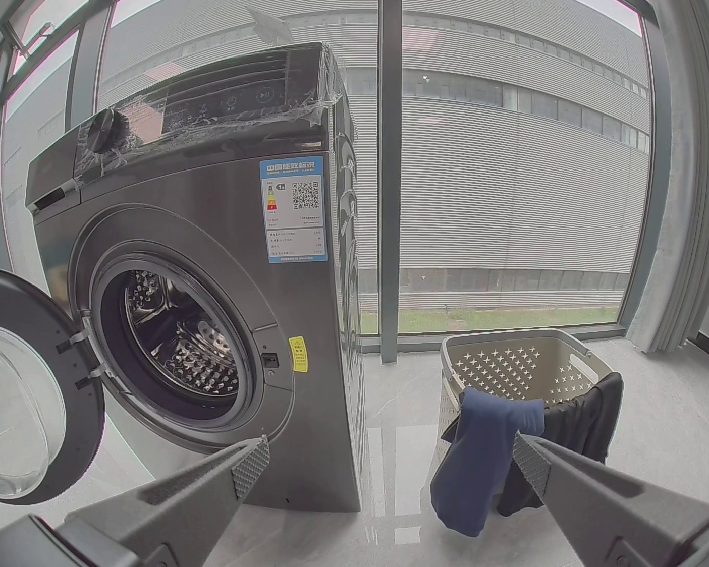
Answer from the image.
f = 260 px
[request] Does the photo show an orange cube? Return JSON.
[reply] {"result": false}
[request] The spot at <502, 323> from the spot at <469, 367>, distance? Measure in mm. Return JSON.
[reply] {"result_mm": 708}
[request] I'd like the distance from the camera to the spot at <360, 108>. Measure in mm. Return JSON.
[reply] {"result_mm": 845}
